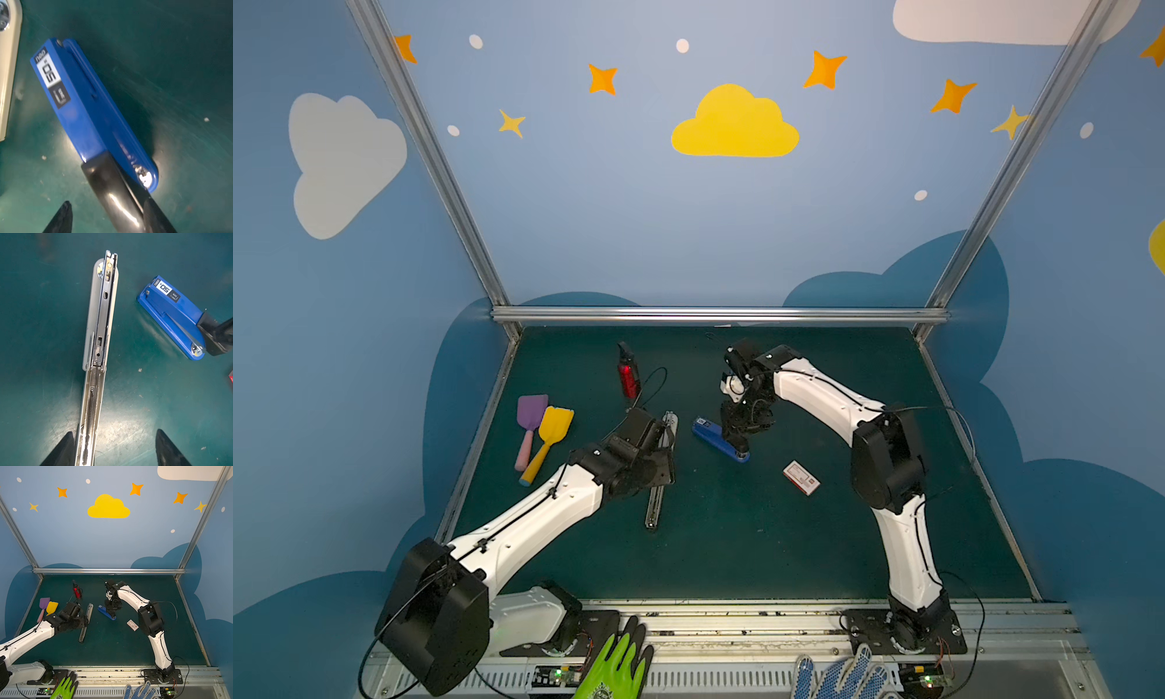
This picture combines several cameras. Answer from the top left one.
Seen from the wrist camera, the blue stapler at (x=89, y=110) sits off the gripper axis vertically, at 5 centimeters up.
To line the gripper up with the blue stapler at (x=89, y=110), it needs to move 1 centimeter to the left.
